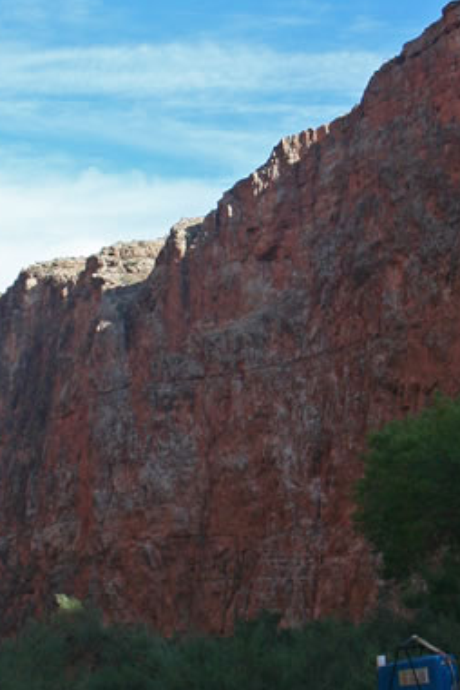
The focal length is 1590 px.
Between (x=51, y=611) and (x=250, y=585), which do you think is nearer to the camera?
(x=250, y=585)

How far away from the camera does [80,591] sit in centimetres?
7125

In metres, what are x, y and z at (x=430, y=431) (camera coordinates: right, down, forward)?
(4.00, 1.74, 31.72)

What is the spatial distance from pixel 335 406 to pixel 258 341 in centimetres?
675

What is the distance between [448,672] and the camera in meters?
16.2

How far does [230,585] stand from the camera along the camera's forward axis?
61378mm

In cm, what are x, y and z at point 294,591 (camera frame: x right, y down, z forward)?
(228, 868, 5644)

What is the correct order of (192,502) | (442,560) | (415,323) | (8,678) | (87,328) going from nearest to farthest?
(8,678), (442,560), (415,323), (192,502), (87,328)

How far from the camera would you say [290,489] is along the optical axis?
58637 mm

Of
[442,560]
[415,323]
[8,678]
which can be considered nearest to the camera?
[8,678]

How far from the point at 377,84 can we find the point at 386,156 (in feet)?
9.77

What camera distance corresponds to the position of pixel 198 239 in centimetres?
6812

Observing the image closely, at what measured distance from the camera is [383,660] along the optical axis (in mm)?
16632

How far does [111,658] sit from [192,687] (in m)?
21.1

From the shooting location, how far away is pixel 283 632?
40372 millimetres

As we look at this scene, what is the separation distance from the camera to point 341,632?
1289 inches

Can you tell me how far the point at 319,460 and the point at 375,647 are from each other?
96.4ft

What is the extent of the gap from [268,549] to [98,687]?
2015cm

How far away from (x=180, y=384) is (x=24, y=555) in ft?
54.7

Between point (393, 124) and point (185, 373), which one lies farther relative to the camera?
point (185, 373)

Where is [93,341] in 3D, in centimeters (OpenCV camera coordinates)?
(-634, -18, 7464)

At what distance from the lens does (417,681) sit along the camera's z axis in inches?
636

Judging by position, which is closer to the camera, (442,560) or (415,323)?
(442,560)
